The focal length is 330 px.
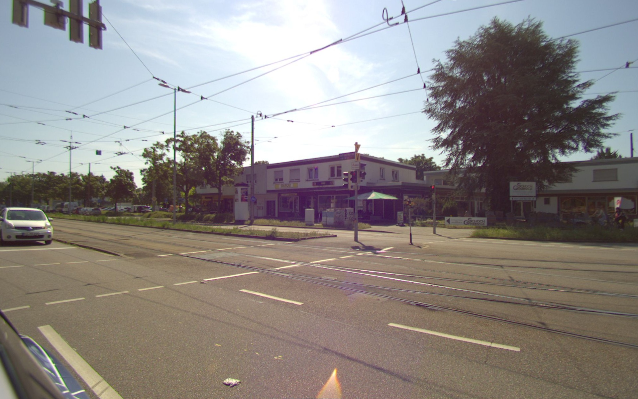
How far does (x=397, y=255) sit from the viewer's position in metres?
10.9

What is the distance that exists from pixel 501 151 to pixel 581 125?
23.6 feet

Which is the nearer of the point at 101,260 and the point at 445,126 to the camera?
the point at 101,260

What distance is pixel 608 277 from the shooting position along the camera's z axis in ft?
24.7

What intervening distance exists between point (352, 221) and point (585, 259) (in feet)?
58.4

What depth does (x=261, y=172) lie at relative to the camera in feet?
143

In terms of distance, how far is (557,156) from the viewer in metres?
29.4

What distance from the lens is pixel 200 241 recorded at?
16.0 metres

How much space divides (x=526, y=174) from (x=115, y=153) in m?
34.1

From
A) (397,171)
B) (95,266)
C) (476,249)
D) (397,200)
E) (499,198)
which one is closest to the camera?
(95,266)

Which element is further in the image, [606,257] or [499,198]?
[499,198]

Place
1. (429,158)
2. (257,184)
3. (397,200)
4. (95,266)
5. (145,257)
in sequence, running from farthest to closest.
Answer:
(429,158), (257,184), (397,200), (145,257), (95,266)

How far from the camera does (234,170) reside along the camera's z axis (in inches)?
1655

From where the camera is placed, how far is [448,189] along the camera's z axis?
123ft

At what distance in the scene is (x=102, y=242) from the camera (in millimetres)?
14945

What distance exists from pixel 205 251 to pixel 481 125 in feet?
86.5

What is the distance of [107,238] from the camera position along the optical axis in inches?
689

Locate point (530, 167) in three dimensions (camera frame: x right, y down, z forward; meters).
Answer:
(19.86, -2.79, 30.49)

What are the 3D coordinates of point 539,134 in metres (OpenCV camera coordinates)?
(17.75, -4.87, 26.08)

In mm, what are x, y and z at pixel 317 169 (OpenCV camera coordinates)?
(404, -3149, 37118)

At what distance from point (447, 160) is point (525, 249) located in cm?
2283

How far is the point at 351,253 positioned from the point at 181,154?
108ft

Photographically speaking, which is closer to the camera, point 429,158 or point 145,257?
point 145,257
